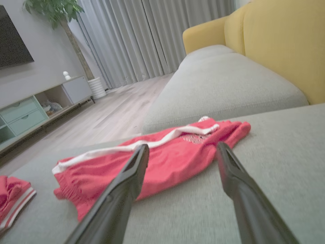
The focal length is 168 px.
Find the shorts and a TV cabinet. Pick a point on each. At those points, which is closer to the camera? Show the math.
Shorts: pixel (173, 155), depth ≈ 25.4 cm
TV cabinet: pixel (14, 115), depth ≈ 172.4 cm
Depths: 25.4 < 172.4
Closer: shorts
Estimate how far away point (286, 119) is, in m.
0.310
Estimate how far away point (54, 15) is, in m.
2.477
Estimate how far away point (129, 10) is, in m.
3.043
